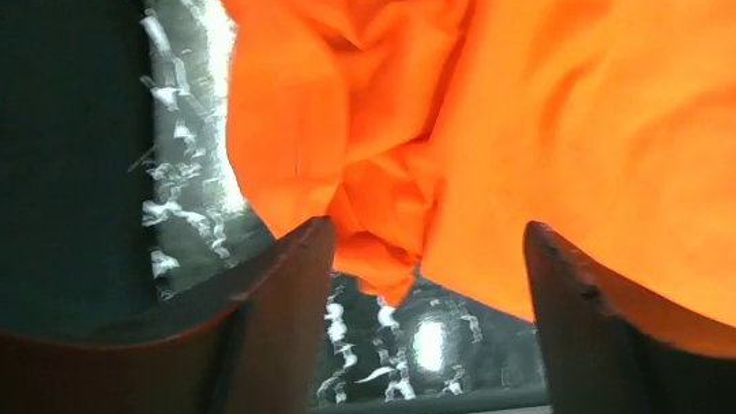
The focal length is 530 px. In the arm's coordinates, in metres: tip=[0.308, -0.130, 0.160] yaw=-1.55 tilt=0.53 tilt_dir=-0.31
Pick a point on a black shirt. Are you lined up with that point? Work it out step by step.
Black shirt: at (66, 132)
Going straight down, the gripper lands at: (387, 121)
Gap right in the picture ≈ -0.151 m
Gap up in the picture ≈ -0.006 m
Picture right, in the arm's axes = (cos(yaw), sin(yaw)) = (cos(-1.55), sin(-1.55)) = (0.021, -1.000)
Picture up, in the arm's axes = (-sin(yaw), cos(yaw)) = (1.000, 0.021)
Move = gap right × picture right + gap up × picture up = -0.151 × (0.021, -1.000) + (-0.006) × (1.000, 0.021) = (-0.009, 0.151) m
New position = tip + move = (0.308, -0.130) + (-0.009, 0.151) = (0.299, 0.021) m
Distance to move = √((-0.009)² + 0.151²) = 0.151 m
Lined up (within 0.02 m)? 0.151 ≥ 0.02, so no
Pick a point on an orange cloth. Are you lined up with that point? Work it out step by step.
Orange cloth: at (611, 64)
Going straight down, the gripper lands at: (387, 121)
Gap right in the picture ≈ 0.126 m
Gap up in the picture ≈ 0.018 m
Picture right, in the arm's axes = (cos(yaw), sin(yaw)) = (cos(-1.55), sin(-1.55)) = (0.021, -1.000)
Picture up, in the arm's axes = (-sin(yaw), cos(yaw)) = (1.000, 0.021)
Move = gap right × picture right + gap up × picture up = 0.126 × (0.021, -1.000) + 0.018 × (1.000, 0.021) = (0.021, -0.126) m
New position = tip + move = (0.308, -0.130) + (0.021, -0.126) = (0.329, -0.256) m
Distance to move = √(0.021² + (-0.126)²) = 0.128 m
Lined up (within 0.02 m)? 0.128 ≥ 0.02, so no
